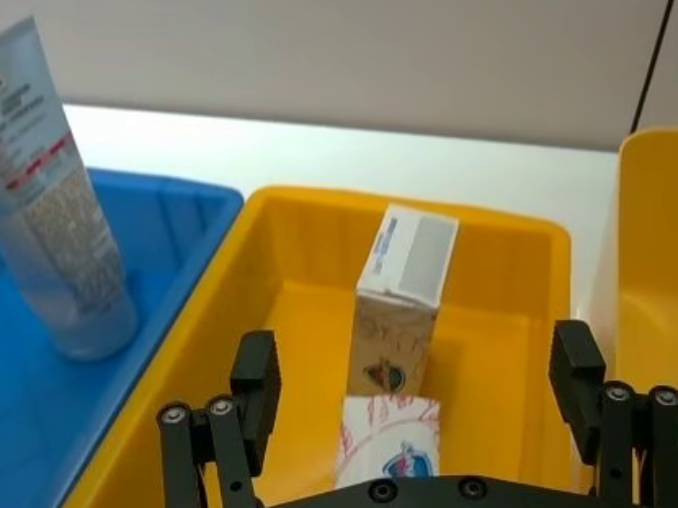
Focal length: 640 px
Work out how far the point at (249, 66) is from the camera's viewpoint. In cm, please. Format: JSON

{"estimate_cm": 54.6}

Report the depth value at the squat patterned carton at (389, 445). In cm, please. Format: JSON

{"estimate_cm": 20.7}

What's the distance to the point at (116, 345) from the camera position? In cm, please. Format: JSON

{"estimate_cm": 36.5}

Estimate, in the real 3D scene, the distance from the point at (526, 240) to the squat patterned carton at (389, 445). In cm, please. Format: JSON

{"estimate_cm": 17.7}

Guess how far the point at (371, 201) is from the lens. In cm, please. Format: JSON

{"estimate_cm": 35.9}

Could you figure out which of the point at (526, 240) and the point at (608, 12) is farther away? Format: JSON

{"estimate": "point at (608, 12)"}

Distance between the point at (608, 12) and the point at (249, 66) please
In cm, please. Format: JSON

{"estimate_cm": 28.5}

